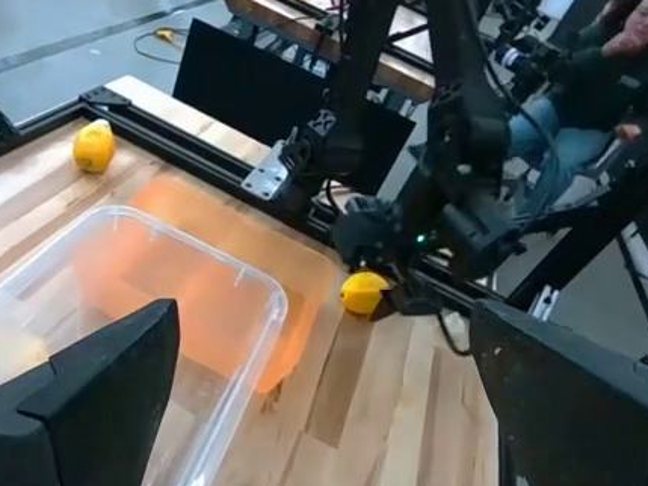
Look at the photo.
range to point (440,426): 22.8 inches
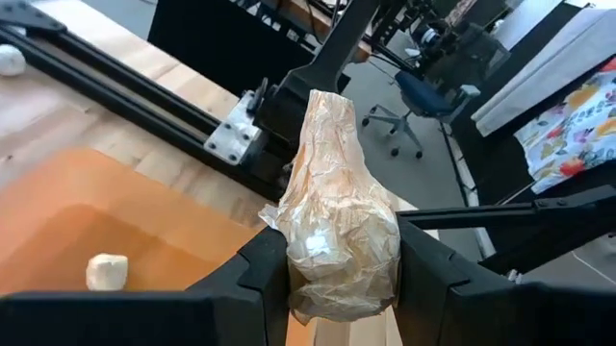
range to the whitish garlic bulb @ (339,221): 3.4 inches
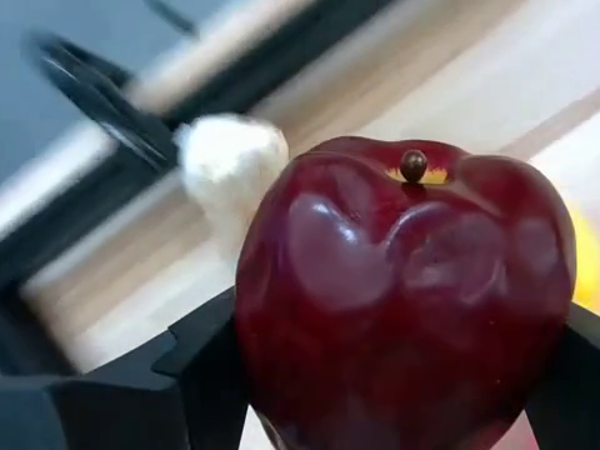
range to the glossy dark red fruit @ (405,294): 2.3 inches
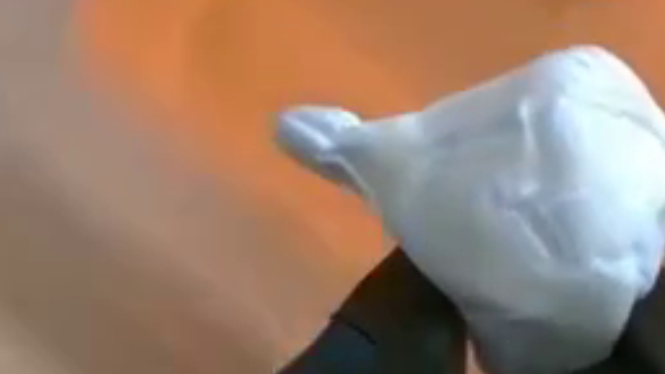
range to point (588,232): 3.0 inches
